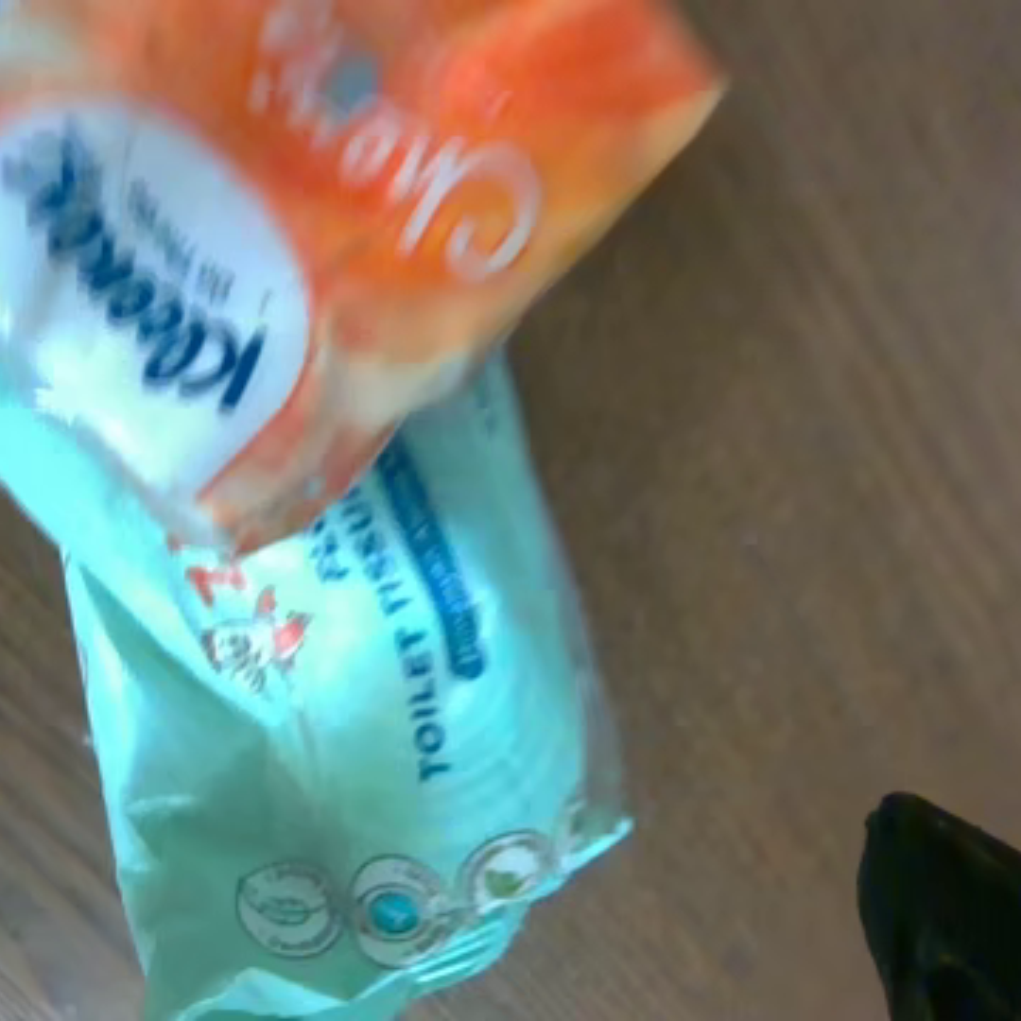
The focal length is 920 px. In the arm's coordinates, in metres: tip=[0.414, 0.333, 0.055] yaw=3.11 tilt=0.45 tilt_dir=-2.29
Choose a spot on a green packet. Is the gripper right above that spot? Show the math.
Green packet: pixel (353, 733)
Spot straight below the gripper: (324, 756)
Offset right in the image ≈ 0.004 m
Offset up in the image ≈ 0.003 m
Image right, in the arm's axes = (cos(yaw), sin(yaw)) = (cos(3.11), sin(3.11)) = (-1.000, 0.032)
Image up, in the arm's axes = (-sin(yaw), cos(yaw)) = (-0.032, -1.000)
Move = offset right × image right + offset up × image up = 0.004 × (-1.000, 0.032) + 0.003 × (-0.032, -1.000) = (-0.004, -0.003) m
New position = tip + move = (0.414, 0.333) + (-0.004, -0.003) = (0.410, 0.330) m
Distance to move = √((-0.004)² + (-0.003)²) = 0.005 m
Lined up (within 0.02 m)? 0.005 < 0.02, so yes
